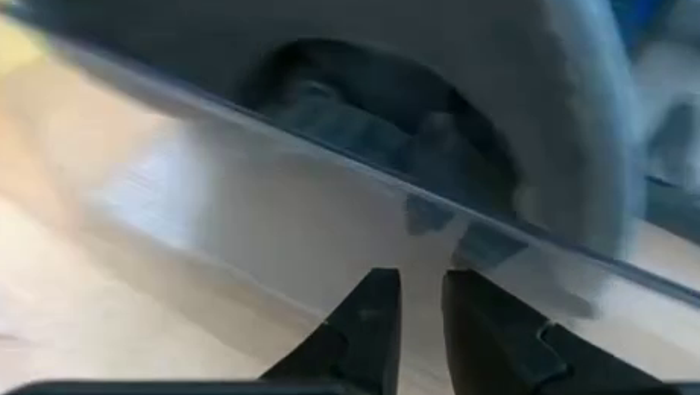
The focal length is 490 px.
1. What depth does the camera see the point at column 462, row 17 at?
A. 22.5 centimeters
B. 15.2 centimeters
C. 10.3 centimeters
C.
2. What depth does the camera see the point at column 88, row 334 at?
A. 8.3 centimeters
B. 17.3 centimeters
B.
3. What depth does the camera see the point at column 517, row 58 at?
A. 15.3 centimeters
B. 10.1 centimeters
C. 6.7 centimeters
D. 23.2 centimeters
B.
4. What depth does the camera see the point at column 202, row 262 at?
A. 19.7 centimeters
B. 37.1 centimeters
A.
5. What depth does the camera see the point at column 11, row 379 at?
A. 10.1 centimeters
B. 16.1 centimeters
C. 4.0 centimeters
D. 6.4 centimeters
B.
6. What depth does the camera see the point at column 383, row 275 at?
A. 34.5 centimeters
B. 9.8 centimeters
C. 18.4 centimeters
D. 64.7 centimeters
B.
